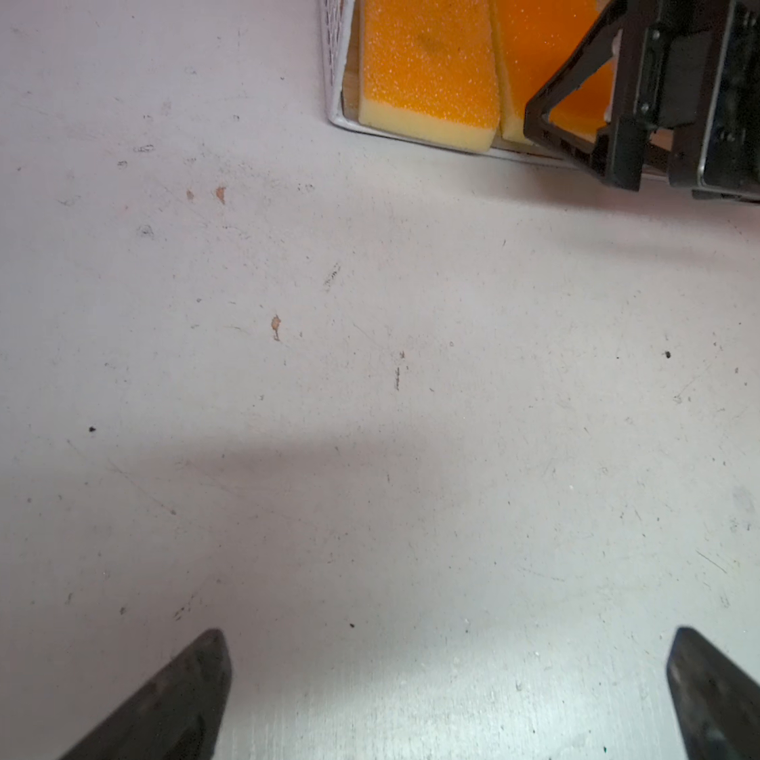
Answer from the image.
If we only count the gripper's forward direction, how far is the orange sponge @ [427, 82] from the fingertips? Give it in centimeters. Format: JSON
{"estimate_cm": 19.8}

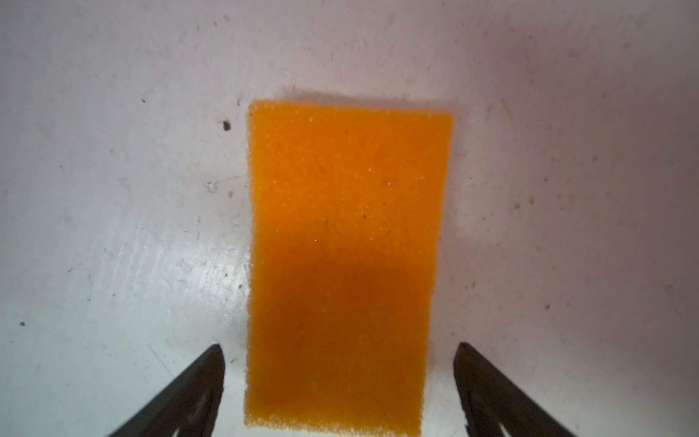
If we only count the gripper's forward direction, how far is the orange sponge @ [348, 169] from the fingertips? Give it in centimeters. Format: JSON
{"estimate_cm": 2.3}

